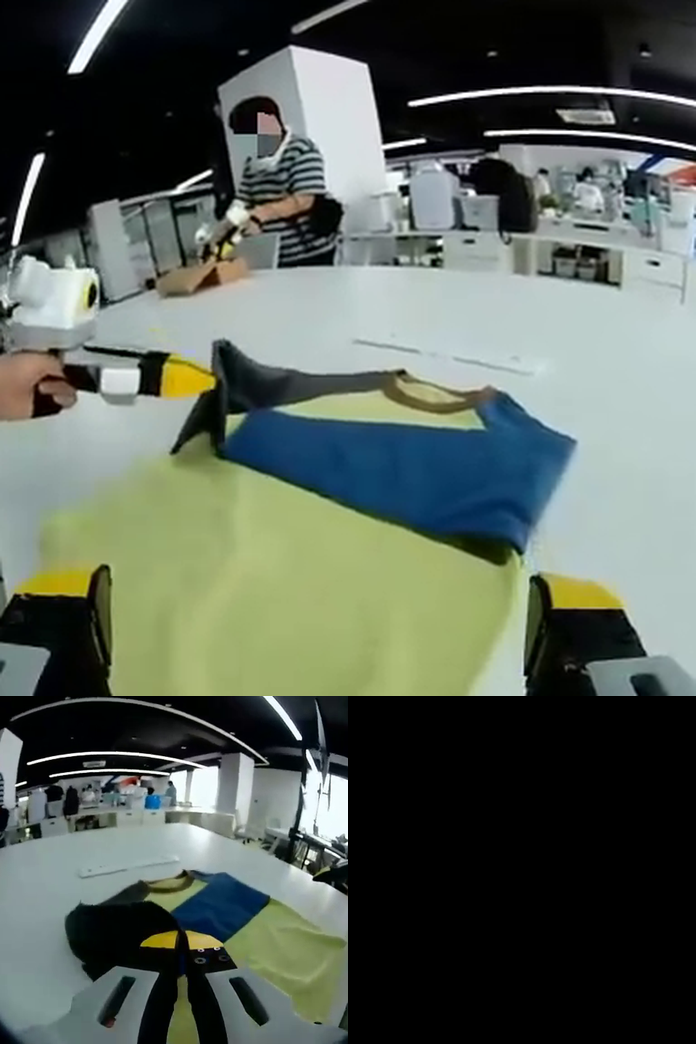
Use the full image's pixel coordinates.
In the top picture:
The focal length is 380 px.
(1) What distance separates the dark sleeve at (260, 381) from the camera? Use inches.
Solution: 18.1 inches.
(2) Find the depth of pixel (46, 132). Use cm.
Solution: 257.4 centimeters.
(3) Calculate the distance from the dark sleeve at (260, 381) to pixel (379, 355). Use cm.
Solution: 17.8 centimeters.
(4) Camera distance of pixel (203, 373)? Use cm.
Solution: 29.5 centimeters.
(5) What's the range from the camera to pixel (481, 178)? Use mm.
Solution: 2193 millimeters.
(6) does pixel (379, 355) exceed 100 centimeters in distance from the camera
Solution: No.
